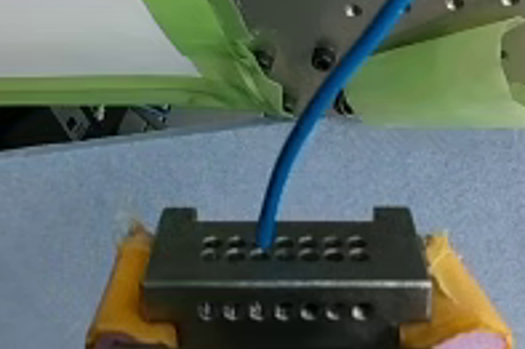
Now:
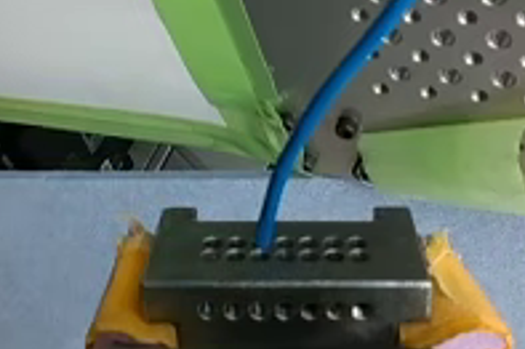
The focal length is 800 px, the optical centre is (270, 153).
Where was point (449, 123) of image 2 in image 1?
[426, 38]
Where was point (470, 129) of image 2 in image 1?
[449, 41]
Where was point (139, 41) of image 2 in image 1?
out of view
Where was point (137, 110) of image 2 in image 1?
[108, 72]
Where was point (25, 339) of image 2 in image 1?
[25, 329]
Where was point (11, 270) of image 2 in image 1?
[1, 257]
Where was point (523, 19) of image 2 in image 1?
out of view
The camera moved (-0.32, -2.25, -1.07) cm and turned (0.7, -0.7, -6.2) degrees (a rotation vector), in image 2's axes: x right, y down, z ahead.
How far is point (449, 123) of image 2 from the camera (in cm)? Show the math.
Same point in image 1: (426, 38)
Lens distortion: small
Without the rotation = (426, 38) rotated by (-0.7, 0.7, 6.2) degrees = (447, 66)
Disparity in y = 66 − 123 = -57 px
Pixels from centre = 66 − 153 = -87 px
Depth = (focal length × move down − pixels from centre × move ahead) / disparity = (800 × (-2.25) − (-87) × (-1.07)) / (-57) = (-1800 − 93.09) / (-57) = -1893.09 / (-57) = 33.2 cm
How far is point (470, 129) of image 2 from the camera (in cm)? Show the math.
Same point in image 1: (449, 41)
Lens distortion: small
Without the rotation = (449, 41) rotated by (-0.7, 0.7, 6.2) degrees = (470, 71)
Disparity in y = 71 − 129 = -58 px
Pixels from centre = 71 − 153 = -82 px
Depth = (focal length × move down − pixels from centre × move ahead) / disparity = (800 × (-2.25) − (-82) × (-1.07)) / (-58) = (-1800 − 87.74) / (-58) = -1887.74 / (-58) = 32.5 cm
